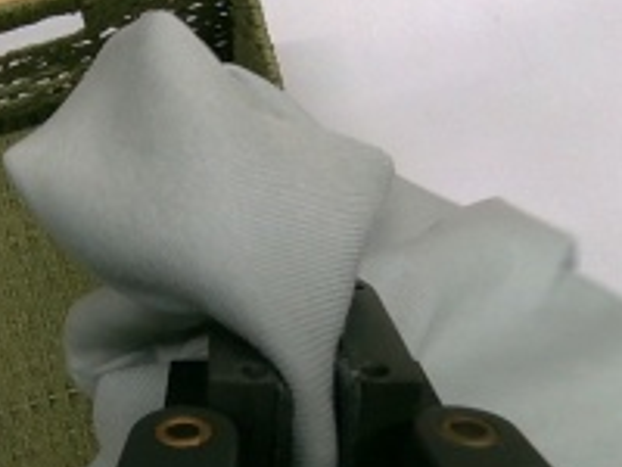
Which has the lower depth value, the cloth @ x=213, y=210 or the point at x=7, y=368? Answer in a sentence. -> Comparing the cloth @ x=213, y=210 with the point at x=7, y=368, the nearer to the camera is the cloth @ x=213, y=210.
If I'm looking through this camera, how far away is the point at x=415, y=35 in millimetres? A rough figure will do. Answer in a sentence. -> The range from the camera to the point at x=415, y=35 is 479 millimetres.
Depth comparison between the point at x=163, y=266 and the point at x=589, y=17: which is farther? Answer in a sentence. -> Of the point at x=163, y=266 and the point at x=589, y=17, the one with the larger depth is the point at x=589, y=17.
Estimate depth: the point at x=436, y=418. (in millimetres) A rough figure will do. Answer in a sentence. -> The distance between the lens and the point at x=436, y=418 is 76 millimetres.
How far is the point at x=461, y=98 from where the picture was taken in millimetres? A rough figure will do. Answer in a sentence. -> Looking through the camera, the point at x=461, y=98 is about 474 millimetres away.
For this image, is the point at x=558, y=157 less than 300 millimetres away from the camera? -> No.
